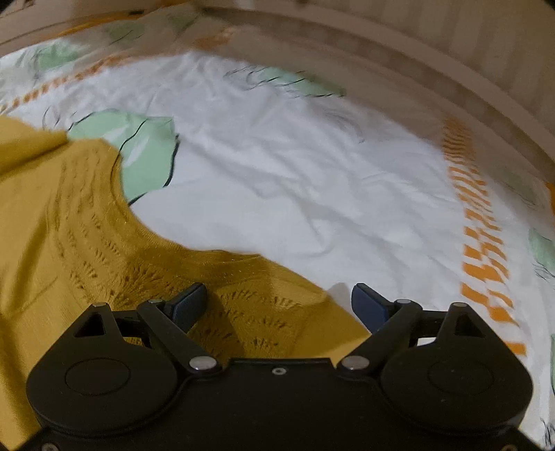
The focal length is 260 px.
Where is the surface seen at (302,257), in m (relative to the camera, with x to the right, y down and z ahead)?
(0.014, 0.019, 0.164)

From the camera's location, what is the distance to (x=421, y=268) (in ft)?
0.588

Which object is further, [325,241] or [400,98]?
[400,98]

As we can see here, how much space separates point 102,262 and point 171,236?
0.160 ft

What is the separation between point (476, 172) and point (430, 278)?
373 millimetres

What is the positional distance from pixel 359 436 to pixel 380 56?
2.998 ft

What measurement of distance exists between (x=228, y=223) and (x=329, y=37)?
86.6cm

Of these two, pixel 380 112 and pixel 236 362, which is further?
pixel 380 112

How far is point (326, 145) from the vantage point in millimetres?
292

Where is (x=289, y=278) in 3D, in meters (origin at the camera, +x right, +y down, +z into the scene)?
(0.005, 0.030, 0.150)

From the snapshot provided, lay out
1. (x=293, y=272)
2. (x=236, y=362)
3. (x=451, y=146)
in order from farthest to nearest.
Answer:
1. (x=451, y=146)
2. (x=293, y=272)
3. (x=236, y=362)

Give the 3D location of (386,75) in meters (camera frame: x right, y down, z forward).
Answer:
(0.323, -0.461, 0.636)

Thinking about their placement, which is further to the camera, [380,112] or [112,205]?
[380,112]

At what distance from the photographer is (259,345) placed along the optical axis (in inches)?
4.71

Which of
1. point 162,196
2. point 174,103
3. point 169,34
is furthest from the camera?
point 169,34

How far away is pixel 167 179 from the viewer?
0.625 ft

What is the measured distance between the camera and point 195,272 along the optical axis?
0.458ft

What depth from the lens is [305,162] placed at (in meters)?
0.250

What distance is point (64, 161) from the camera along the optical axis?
0.190 meters

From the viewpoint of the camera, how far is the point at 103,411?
0.107ft

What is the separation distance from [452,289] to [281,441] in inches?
7.69

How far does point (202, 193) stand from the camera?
0.604ft

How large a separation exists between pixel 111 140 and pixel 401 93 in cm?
68.0
